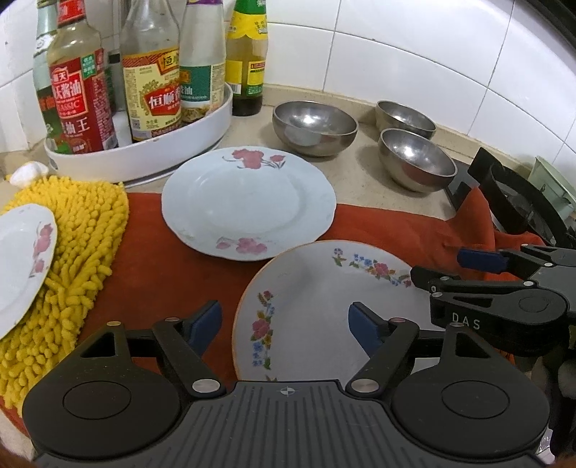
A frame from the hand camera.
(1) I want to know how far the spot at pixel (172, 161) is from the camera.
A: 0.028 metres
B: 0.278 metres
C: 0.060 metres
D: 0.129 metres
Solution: B
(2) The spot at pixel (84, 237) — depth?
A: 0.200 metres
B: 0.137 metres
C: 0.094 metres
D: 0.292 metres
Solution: A
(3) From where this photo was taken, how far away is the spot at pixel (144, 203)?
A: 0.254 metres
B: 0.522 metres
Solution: A
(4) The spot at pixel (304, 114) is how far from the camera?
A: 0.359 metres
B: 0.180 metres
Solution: A
